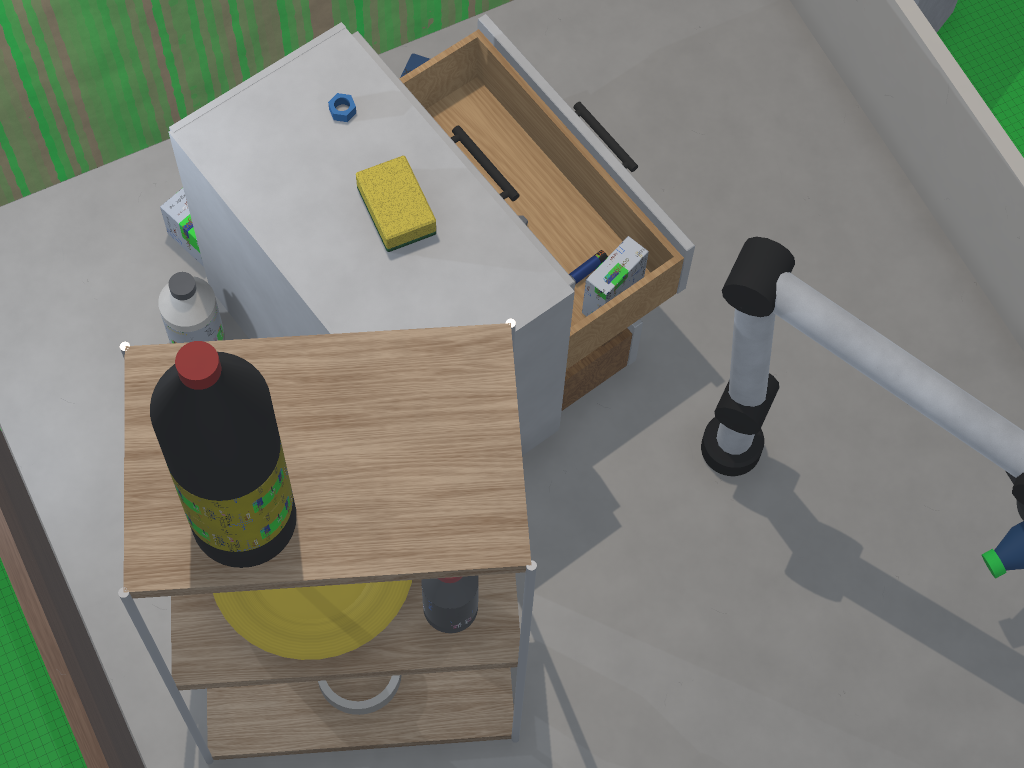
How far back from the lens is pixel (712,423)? Approximately 2.27 meters
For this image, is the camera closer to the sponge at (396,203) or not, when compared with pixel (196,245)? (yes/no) Yes
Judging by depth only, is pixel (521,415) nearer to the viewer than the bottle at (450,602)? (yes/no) No
